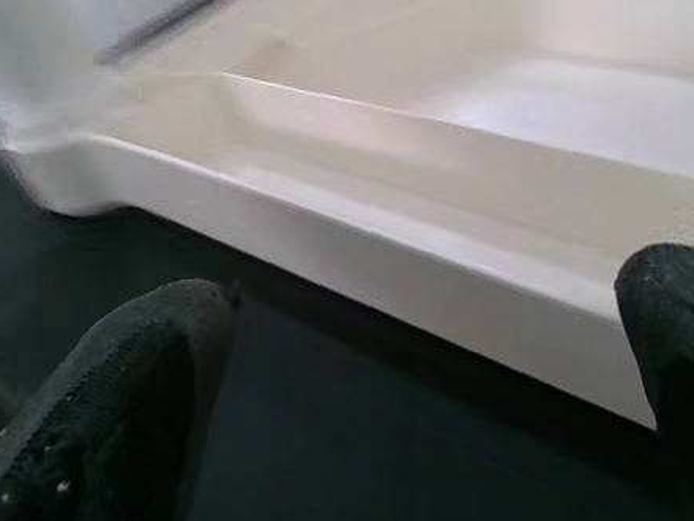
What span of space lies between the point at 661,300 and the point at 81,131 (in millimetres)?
233

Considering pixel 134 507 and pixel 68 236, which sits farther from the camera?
pixel 68 236

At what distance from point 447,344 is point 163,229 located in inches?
4.93

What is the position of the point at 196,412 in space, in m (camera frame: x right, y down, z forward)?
(-0.019, 0.019, 0.083)

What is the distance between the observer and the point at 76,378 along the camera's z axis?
0.070 m

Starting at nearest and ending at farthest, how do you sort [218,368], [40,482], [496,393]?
[40,482] < [218,368] < [496,393]

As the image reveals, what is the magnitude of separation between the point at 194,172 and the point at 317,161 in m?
0.051

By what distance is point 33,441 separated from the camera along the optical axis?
6.3cm

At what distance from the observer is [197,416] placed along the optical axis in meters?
0.083

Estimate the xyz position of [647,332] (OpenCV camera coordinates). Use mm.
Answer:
(41, 10, 86)

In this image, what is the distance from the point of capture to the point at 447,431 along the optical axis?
0.526 ft

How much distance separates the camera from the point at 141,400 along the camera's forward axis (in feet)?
0.231

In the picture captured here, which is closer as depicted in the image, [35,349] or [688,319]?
[688,319]

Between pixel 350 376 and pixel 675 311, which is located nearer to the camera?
pixel 675 311

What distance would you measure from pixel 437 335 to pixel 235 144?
5.33 inches

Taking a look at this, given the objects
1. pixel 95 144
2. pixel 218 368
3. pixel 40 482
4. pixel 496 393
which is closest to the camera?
pixel 40 482

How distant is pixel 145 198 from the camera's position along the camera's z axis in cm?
24.9

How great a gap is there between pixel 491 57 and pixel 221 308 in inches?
9.16

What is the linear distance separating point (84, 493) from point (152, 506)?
0.036 feet

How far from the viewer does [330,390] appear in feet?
0.578

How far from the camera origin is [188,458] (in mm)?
80

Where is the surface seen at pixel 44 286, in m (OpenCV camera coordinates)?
(-0.111, 0.009, 0.239)

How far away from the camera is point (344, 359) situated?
0.601 feet
